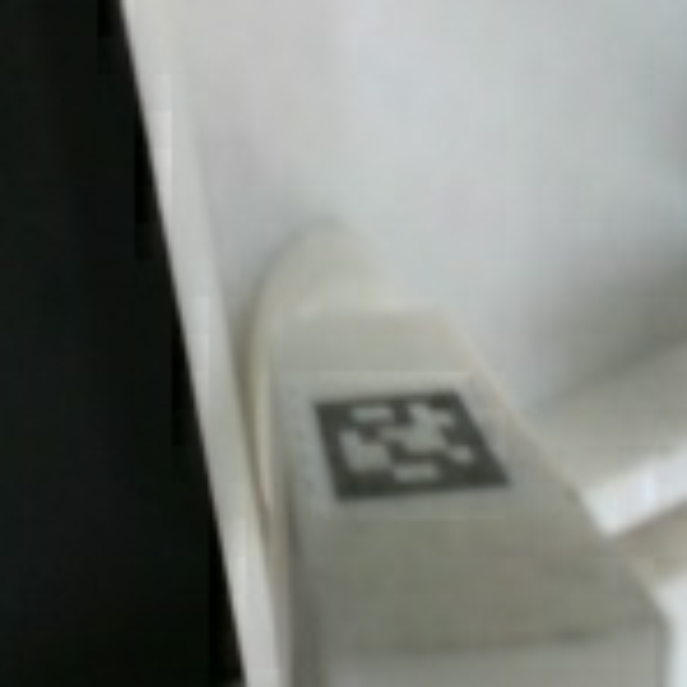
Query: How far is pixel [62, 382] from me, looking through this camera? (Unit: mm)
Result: Around 153 mm.
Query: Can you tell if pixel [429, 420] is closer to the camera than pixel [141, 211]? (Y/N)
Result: Y
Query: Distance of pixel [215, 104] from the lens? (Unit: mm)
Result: Roughly 149 mm from the viewpoint.
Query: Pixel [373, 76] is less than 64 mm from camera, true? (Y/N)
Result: N
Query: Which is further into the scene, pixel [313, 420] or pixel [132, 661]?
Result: Pixel [132, 661] is deeper.
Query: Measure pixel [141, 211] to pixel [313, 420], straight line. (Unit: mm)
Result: I get 70 mm.
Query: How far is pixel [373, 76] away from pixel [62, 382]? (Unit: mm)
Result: ~75 mm
